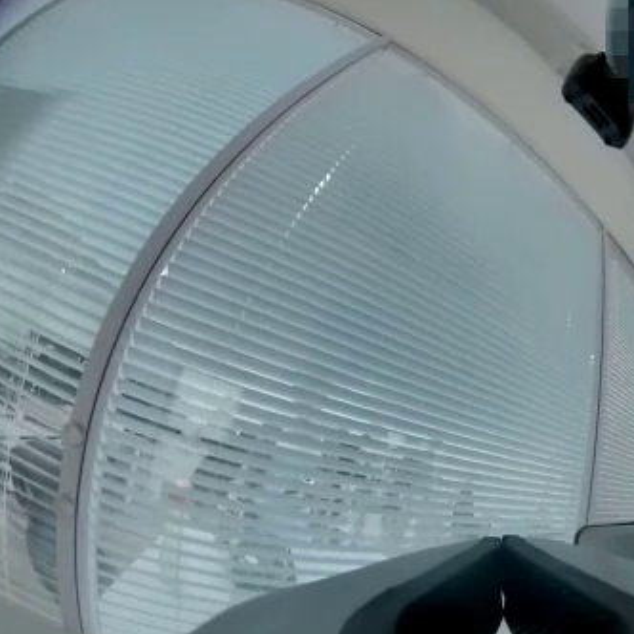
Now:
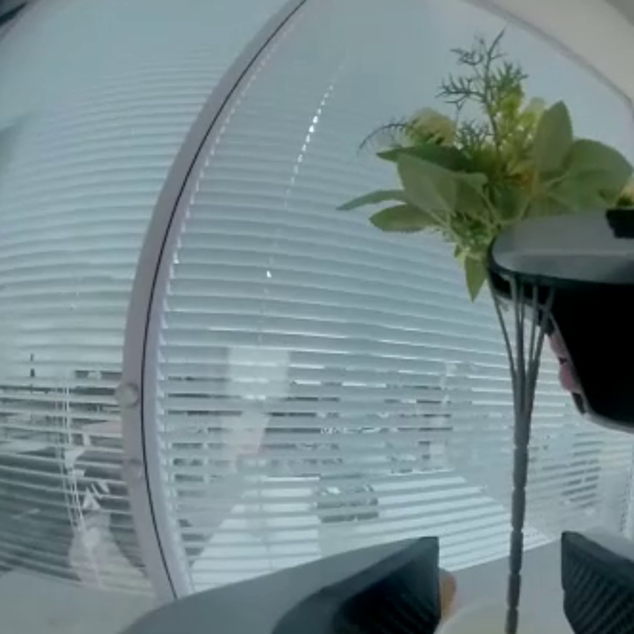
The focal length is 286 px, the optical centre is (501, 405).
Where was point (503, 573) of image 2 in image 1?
out of view
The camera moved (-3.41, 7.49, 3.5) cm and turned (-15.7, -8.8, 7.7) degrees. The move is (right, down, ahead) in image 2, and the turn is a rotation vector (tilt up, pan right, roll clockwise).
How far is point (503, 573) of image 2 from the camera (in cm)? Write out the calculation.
Match in image 1: out of view, so can't triangulate
Estimated depth ≈ 50.9 cm
